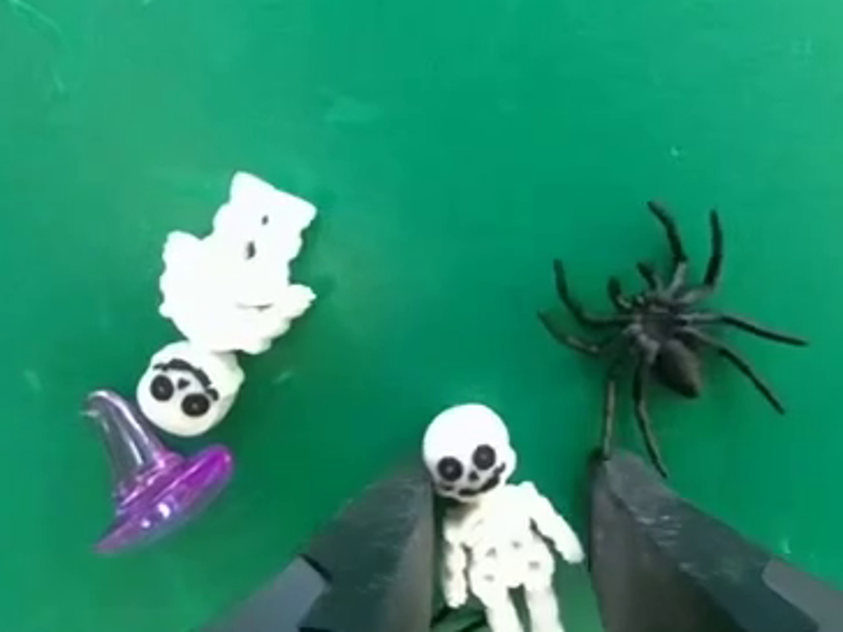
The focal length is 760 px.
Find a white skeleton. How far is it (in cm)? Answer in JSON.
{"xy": [501, 519], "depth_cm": 9.5}
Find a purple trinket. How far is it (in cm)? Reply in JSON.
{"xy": [167, 484], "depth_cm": 9.8}
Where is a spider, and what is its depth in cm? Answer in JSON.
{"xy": [661, 327], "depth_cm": 9.2}
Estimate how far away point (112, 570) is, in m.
0.103
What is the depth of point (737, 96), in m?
0.088
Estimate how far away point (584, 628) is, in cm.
9.8
